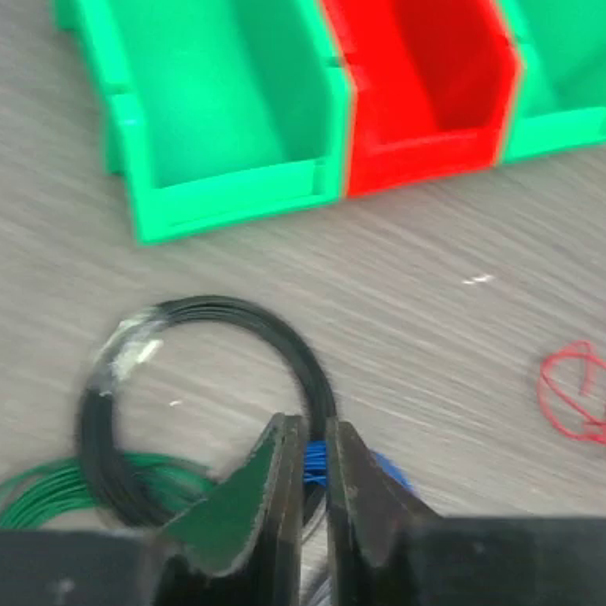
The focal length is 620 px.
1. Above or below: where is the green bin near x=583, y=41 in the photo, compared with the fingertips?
Above.
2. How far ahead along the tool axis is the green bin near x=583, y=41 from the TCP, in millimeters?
Approximately 380mm.
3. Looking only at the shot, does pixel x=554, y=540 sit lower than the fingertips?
Yes.
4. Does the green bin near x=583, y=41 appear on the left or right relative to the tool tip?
Right.
